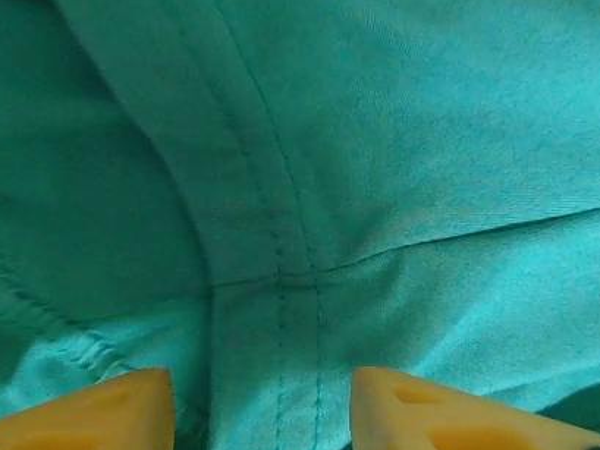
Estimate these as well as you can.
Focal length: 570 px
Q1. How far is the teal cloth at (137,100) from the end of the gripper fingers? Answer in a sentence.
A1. The Euclidean distance from the gripper fingertips to the teal cloth is 5.3 cm.

